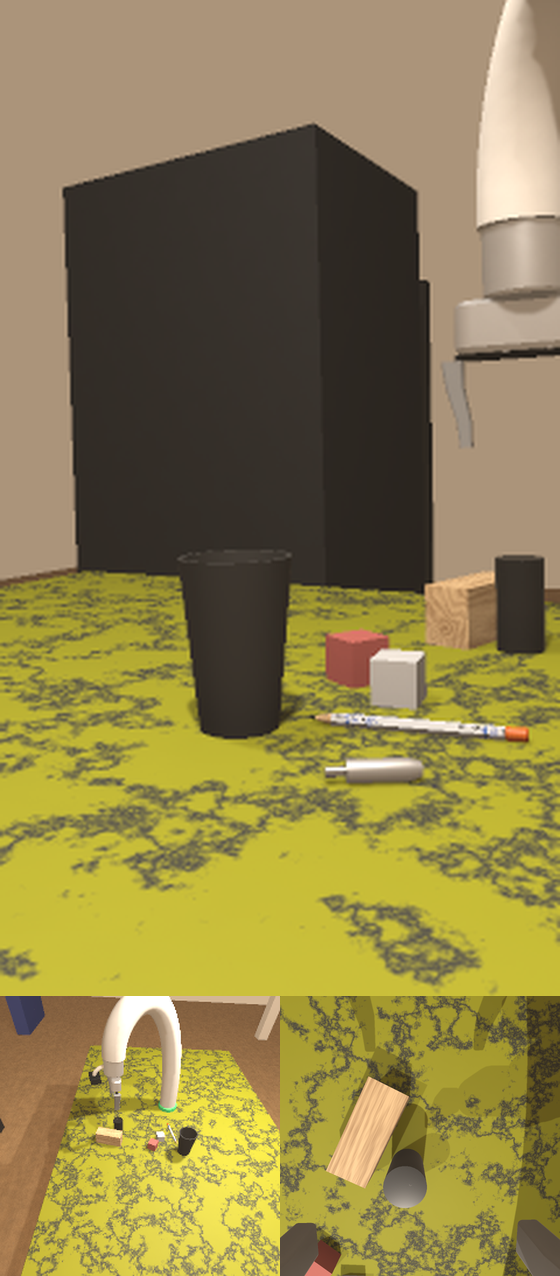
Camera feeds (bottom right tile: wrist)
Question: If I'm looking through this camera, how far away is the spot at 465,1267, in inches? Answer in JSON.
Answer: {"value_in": 11.5}

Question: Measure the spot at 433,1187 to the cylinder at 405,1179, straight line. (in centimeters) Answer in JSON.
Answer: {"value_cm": 9.0}

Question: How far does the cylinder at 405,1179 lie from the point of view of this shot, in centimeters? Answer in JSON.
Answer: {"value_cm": 19.3}

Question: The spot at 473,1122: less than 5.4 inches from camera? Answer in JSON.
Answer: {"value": false}

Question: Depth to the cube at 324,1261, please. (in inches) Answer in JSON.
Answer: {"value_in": 10.1}

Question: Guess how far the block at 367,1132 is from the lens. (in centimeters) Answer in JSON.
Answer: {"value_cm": 21.1}

